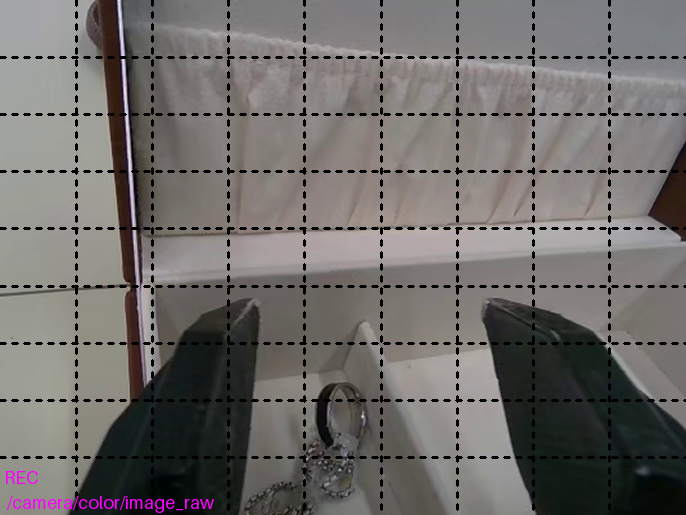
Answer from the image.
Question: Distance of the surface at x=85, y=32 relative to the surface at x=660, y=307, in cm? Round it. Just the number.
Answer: 42

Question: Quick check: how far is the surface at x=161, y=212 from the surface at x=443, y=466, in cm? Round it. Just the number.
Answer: 12

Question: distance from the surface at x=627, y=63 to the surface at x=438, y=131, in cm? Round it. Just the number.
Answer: 7

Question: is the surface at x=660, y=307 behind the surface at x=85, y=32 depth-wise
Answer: no

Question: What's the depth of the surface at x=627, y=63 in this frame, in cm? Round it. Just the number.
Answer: 18

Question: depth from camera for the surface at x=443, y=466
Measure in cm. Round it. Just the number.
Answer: 17

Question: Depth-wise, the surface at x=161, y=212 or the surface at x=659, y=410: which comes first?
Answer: surface at x=659, y=410

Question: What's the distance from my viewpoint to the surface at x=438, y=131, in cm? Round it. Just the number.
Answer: 17

